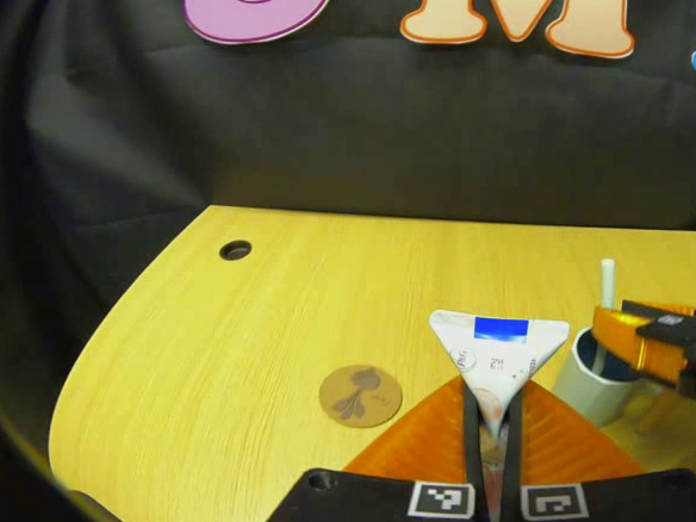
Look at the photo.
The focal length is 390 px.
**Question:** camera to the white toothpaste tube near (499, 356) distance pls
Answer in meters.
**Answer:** 0.123

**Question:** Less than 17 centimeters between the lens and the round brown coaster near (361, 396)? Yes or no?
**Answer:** no

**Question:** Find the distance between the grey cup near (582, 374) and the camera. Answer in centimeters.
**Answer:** 22.7

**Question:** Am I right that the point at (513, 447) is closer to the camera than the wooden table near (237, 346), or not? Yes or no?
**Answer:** yes

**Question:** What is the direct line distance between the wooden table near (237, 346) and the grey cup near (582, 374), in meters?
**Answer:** 0.350

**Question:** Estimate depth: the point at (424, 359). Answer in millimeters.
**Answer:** 375

